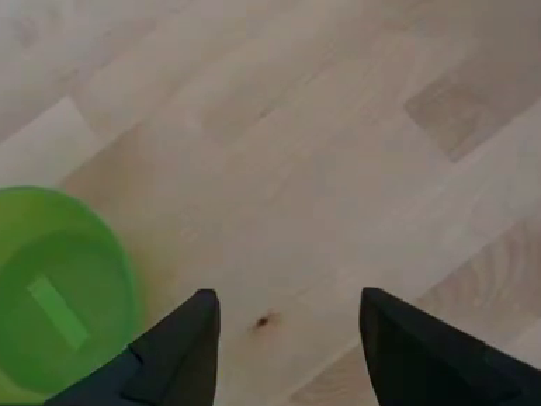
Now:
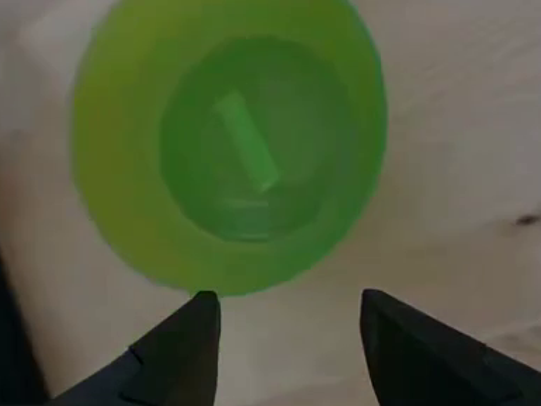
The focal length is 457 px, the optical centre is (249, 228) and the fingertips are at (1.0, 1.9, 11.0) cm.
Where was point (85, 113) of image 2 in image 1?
out of view
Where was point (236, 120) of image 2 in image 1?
[45, 296]
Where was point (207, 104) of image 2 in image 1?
[18, 289]
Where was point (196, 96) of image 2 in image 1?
[9, 285]
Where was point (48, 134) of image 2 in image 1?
out of view
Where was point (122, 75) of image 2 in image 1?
out of view
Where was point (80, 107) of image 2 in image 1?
out of view
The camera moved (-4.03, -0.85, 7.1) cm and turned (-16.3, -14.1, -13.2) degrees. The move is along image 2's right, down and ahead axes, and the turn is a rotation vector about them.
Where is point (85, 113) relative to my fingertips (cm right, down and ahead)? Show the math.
Match in image 1: out of view, so can't triangulate
Depth ≈ 17.5 cm
Right of the camera = (x − centre x) × depth / focal length = (85 − 249) × 17.5 / 457 = -6.3 cm
Down from the camera = (y − centre y) × depth / focal length = (113 − 228) × 17.5 / 457 = -4.4 cm
From the fingertips = (right, down, depth) − fingertips = (-6.3, -4.4, 17.5) − (1.0, 1.9, 11.0) = (-7.3, -6.3, 6.5) cm
If I closed now, would that point be between the fingertips? no
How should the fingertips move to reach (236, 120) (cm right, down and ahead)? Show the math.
Match in image 1: (45, 296)
Lens distortion: small
With the camera's turn undone = (45, 296) rotated by (16.3, 14.1, 13.2) degrees = (172, 132)
Shift in x = 172 − 236 = -64 px
Pixels from centre = 172 − 249 = -77 px
Depth = (focal length × move right − pixels from centre × move ahead) / shift = (457 × (-4.03) − (-77) × 7.1) / (-64) = (-1841.71 − (-546.7)) / (-64) = -1295.01 / (-64) = 20.2 cm
Right of the camera = (x − centre x) × depth / focal length = (236 − 249) × 20.2 / 457 = -0.6 cm
Down from the camera = (y − centre y) × depth / focal length = (120 − 228) × 20.2 / 457 = -4.8 cm
From the fingertips = (right, down, depth) − fingertips = (-0.6, -4.8, 20.2) − (1.0, 1.9, 11.0) = (-1.6, -6.7, 9.2) cm
If I closed now, would that point be between the fingertips? no
